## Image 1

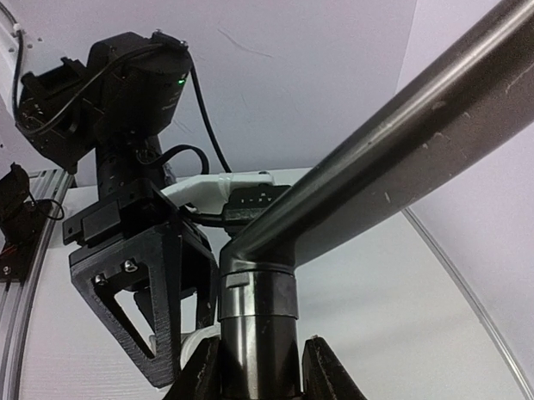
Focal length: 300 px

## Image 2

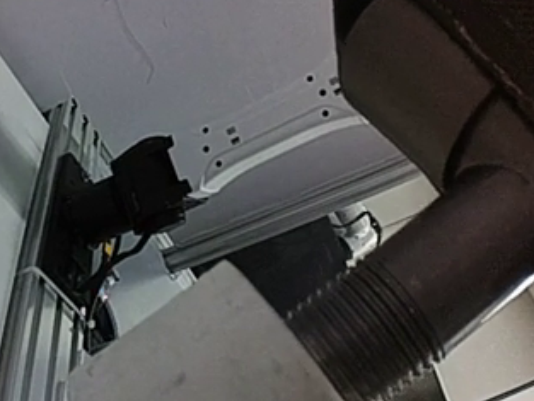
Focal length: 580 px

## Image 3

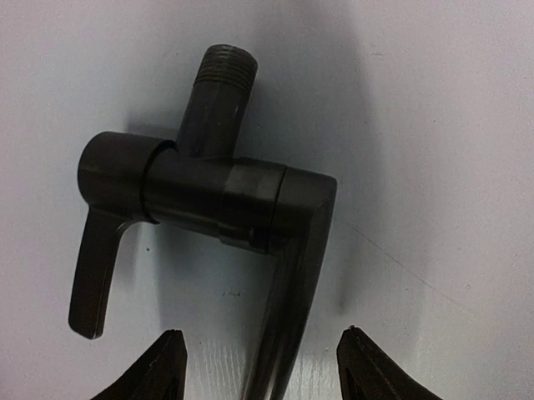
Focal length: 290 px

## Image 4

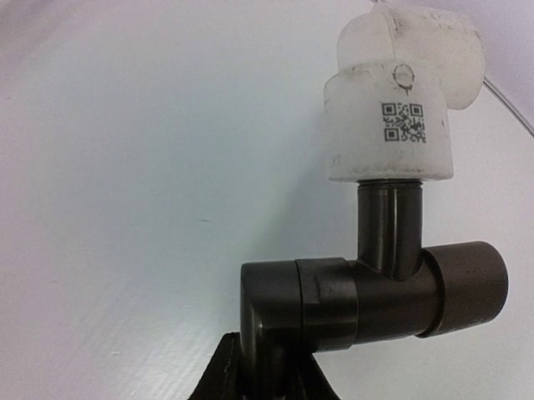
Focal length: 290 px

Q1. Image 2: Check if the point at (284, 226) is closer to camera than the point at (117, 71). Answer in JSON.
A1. {"result": false}

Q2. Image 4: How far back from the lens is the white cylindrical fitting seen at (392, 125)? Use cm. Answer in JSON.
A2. {"result_cm": 7.5}

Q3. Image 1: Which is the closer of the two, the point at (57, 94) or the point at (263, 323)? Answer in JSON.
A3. {"result": "point at (263, 323)"}

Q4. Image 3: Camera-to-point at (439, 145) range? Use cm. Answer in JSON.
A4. {"result_cm": 9.3}

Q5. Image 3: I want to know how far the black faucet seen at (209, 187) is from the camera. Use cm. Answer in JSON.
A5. {"result_cm": 7.9}

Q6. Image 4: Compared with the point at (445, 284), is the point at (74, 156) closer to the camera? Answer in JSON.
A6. {"result": false}

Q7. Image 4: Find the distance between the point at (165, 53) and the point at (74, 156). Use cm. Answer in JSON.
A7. {"result_cm": 13.3}

